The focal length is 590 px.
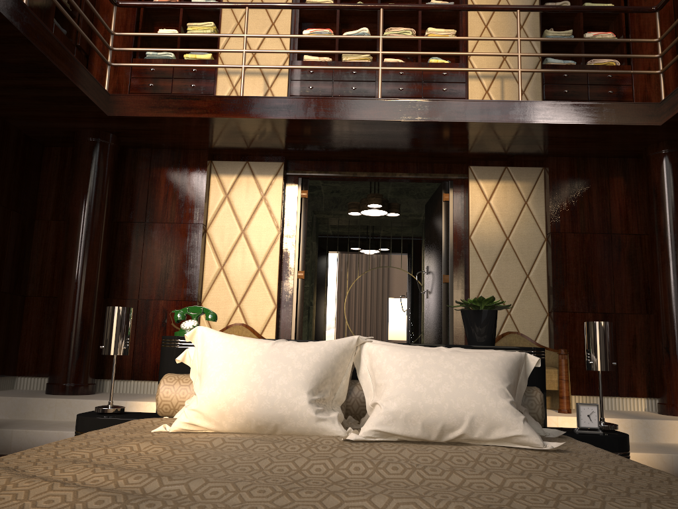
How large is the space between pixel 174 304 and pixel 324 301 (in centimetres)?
227

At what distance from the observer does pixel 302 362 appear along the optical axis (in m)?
1.62

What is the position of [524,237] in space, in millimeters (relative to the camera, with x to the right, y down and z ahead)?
(1458, -133, 4609)

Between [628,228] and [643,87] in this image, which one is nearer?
[628,228]

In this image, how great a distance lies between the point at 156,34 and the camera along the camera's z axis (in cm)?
424

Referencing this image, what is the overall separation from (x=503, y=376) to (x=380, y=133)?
293cm

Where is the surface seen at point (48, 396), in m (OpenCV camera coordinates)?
(-1.93, 0.94, 3.90)

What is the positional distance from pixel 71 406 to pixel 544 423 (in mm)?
2942

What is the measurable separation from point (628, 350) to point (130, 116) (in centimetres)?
398

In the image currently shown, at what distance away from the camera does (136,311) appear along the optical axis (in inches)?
178

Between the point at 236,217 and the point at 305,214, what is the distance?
57 cm

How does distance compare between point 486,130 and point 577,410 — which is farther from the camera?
point 486,130

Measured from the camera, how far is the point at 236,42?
16.3 ft

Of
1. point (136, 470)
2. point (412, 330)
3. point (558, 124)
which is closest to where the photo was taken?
point (136, 470)

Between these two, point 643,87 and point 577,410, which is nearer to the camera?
point 577,410

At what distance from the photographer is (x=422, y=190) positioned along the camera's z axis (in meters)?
6.01

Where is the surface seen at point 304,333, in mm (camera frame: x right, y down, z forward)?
(-363, 825, 6125)

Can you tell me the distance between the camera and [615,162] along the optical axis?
15.1 feet

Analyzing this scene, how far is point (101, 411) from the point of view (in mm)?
2129

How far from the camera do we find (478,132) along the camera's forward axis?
418 centimetres

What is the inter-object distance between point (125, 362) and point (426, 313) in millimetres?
2594

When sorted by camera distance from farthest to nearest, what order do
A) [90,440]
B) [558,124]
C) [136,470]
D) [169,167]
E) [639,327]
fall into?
[169,167], [639,327], [558,124], [90,440], [136,470]

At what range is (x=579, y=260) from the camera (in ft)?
14.7
